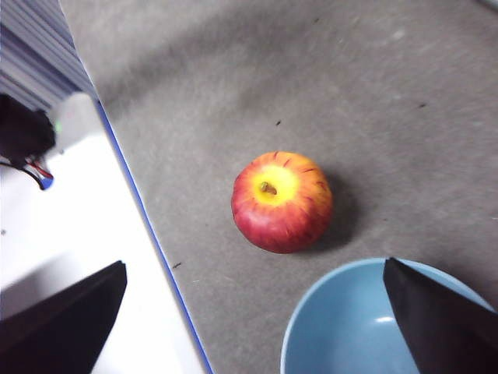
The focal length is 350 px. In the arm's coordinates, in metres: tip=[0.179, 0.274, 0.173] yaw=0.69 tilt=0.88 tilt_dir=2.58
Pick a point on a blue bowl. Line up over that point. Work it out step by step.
Blue bowl: pixel (342, 327)
Spot straight below the gripper: (317, 307)
Offset right in the image ≈ 0.011 m
Offset up in the image ≈ -0.009 m
Image right, in the arm's axes = (cos(yaw), sin(yaw)) = (cos(0.69), sin(0.69)) = (0.771, 0.637)
Image up, in the arm's axes = (-sin(yaw), cos(yaw)) = (-0.637, 0.771)
Move = offset right · image right + offset up · image up = 0.011 · (0.771, 0.637) + (-0.009) · (-0.637, 0.771) = (0.014, 0.000) m
Goal = tip + move = (0.179, 0.274) + (0.014, 0.000) = (0.193, 0.274) m
Length of the move = √(0.014² + 0.000²) = 0.014 m
Lined up to begin with (within 0.02 m)? 0.014 < 0.02, so yes
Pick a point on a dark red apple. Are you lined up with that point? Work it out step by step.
Dark red apple: pixel (282, 201)
Spot straight below the gripper: (317, 307)
Offset right in the image ≈ -0.016 m
Offset up in the image ≈ 0.066 m
Image right, in the arm's axes = (cos(yaw), sin(yaw)) = (cos(0.69), sin(0.69)) = (0.771, 0.637)
Image up, in the arm's axes = (-sin(yaw), cos(yaw)) = (-0.637, 0.771)
Move = offset right · image right + offset up · image up = -0.016 · (0.771, 0.637) + 0.066 · (-0.637, 0.771) = (-0.054, 0.041) m
Goal = tip + move = (0.179, 0.274) + (-0.054, 0.041) = (0.125, 0.315) m
Length of the move = √((-0.054)² + 0.041²) = 0.068 m
Lined up (within 0.02 m)? 0.068 ≥ 0.02, so no
